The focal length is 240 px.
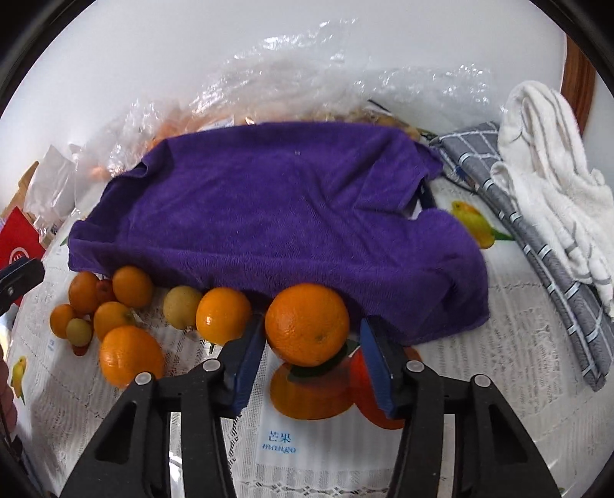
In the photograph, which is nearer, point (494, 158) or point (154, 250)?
point (154, 250)

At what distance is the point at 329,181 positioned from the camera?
205mm

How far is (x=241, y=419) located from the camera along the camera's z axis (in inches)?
3.93

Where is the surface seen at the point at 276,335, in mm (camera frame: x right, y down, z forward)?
(-16, 33, 100)

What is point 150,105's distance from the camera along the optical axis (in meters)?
0.259

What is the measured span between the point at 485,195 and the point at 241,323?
244mm

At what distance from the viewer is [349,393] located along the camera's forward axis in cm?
10.8

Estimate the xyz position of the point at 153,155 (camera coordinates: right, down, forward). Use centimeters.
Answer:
(-21.4, -14.1, 24.2)

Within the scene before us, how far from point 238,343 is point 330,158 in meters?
0.207

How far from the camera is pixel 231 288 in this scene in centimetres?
12.4

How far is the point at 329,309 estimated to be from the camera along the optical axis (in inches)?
4.03

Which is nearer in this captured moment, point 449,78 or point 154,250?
point 154,250

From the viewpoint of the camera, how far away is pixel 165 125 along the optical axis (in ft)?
0.874

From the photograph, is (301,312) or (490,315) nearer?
(301,312)

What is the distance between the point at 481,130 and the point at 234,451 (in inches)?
15.66

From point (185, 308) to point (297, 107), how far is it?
25.5 centimetres

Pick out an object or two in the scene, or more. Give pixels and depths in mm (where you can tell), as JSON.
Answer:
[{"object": "large round orange", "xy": [307, 324], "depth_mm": 98}, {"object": "rumpled purple terry towel", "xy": [276, 215], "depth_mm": 187}, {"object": "white lace-patterned tablecloth", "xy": [499, 383]}]

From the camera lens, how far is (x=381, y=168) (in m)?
0.210
